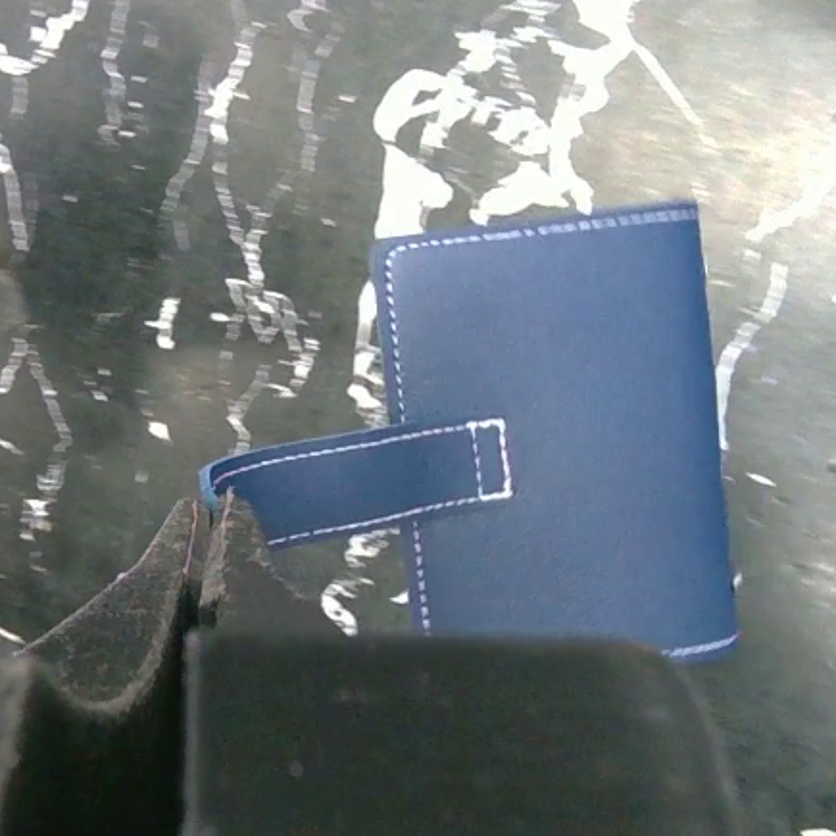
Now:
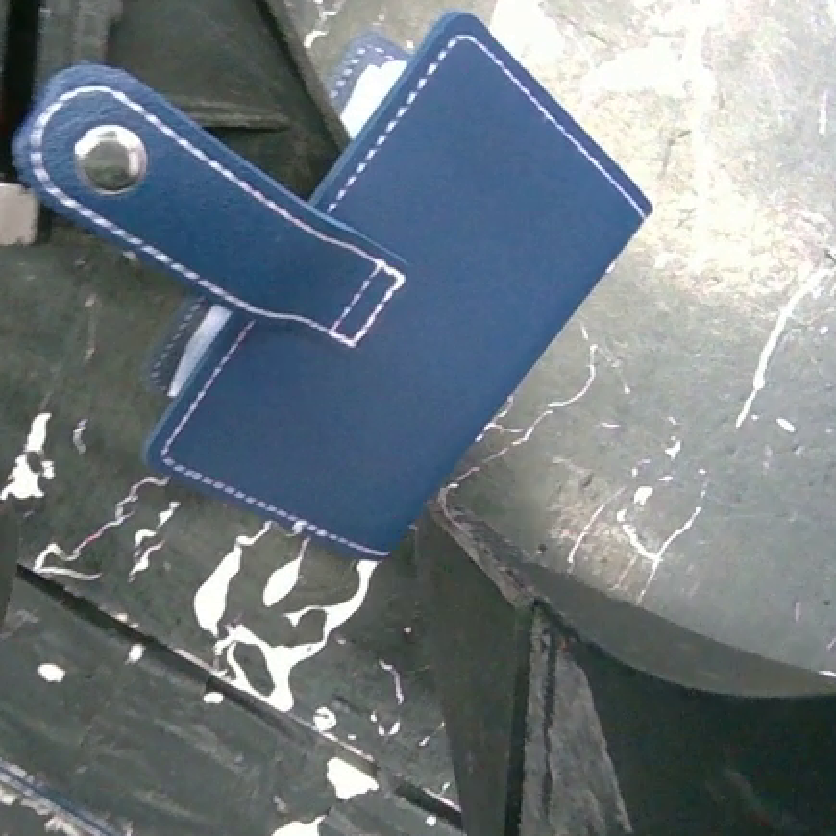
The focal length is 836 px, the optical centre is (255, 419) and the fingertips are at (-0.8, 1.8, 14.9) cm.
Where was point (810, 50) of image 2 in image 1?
[665, 136]
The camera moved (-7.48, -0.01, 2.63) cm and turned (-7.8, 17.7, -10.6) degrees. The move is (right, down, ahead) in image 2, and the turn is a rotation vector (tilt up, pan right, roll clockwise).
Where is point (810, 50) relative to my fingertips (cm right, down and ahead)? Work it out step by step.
Same point in image 1: (665, 136)
Lens distortion: small
Corrected for the turn = (665, 136) rotated by (7.8, -17.7, 10.6) degrees = (443, 94)
Disparity in x = 443 - 810 = -367 px
Pixels from centre = 443 - 255 = 188 px
Depth = (focal length * move right - pixels from centre * move ahead) / disparity = (836 * (-7.48) - 188 * 2.63) / (-367) = (-6253.28 - 494.44) / (-367) = -6747.72 / (-367) = 18.4 cm
Right of the camera ≈ 12.4 cm
Down from the camera ≈ -8.2 cm
From the fingertips = (right, down, depth) - fingertips = (12.4, -8.2, 18.4) - (-0.8, 1.8, 14.9) = (13.2, -10.0, 3.5) cm
Between the fingers? no
